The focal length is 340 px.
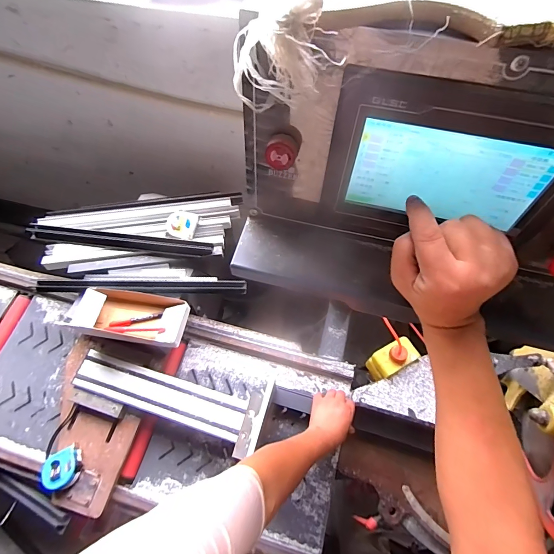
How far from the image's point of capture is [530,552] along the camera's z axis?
0.871 ft

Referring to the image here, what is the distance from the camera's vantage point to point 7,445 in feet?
2.46

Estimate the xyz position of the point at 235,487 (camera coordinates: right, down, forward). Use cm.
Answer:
(-4.5, 22.7, 36.5)

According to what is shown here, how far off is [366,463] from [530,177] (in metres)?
0.70

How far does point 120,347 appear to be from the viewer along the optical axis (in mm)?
743

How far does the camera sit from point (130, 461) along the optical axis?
0.72m

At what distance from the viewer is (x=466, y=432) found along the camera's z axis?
0.984 feet

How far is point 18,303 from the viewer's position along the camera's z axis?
0.90 metres

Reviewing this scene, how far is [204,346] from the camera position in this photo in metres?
0.82

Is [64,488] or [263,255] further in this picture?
[64,488]

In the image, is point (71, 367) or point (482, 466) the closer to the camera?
point (482, 466)

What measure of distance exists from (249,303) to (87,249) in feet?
2.76

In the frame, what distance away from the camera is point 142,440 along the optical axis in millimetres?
743

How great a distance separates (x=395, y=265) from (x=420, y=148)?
9.7cm

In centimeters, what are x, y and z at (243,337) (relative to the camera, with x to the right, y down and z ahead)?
(-8.2, 14.8, 82.7)

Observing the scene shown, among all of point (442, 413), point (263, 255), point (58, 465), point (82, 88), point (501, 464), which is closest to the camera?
point (501, 464)

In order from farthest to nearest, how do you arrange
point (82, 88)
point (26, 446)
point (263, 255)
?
point (82, 88), point (26, 446), point (263, 255)

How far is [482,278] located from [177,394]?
62.7 cm

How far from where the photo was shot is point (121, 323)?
2.371 feet

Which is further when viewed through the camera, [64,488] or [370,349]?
[370,349]

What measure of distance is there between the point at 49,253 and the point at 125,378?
35.5 cm

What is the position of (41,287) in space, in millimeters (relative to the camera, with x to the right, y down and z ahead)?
(-537, 23, 773)

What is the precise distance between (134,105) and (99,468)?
0.93 metres
